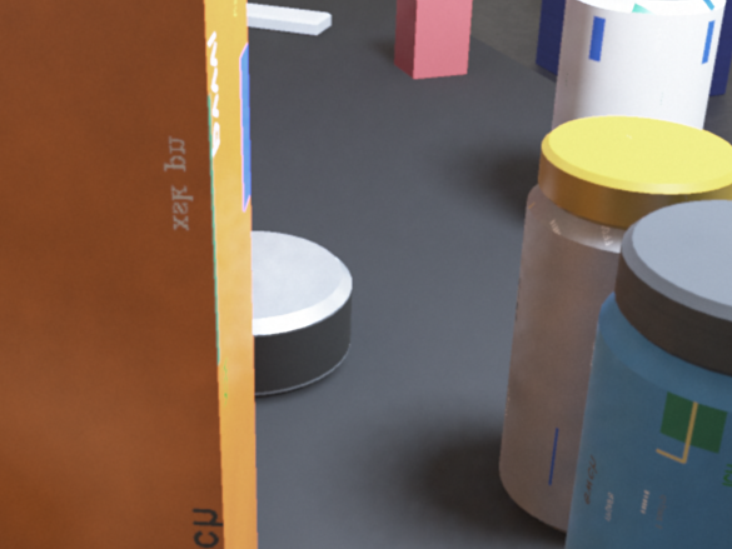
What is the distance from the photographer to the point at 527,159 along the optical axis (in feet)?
2.20

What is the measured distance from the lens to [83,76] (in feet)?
0.74

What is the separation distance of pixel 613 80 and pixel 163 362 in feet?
1.06

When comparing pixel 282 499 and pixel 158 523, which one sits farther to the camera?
pixel 282 499

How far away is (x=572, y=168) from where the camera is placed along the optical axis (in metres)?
0.33

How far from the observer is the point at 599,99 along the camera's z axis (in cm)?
52.3

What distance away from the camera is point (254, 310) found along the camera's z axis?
432 millimetres

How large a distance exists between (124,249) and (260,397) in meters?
0.20

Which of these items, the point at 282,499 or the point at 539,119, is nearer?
the point at 282,499

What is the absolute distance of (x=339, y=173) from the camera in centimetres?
64.5

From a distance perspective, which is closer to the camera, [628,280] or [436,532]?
[628,280]

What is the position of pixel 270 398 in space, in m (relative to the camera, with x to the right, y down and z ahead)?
(-0.037, 0.048, 0.443)

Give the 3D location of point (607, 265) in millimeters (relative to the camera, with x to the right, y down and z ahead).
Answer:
(68, -2, 325)

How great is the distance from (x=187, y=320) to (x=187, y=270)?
0.01 meters

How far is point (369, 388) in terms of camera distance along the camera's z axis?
451 mm

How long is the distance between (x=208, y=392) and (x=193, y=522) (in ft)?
0.13

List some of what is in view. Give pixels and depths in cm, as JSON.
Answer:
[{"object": "block", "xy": [432, 30], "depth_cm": 78.7}]

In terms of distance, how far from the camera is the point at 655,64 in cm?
50.9
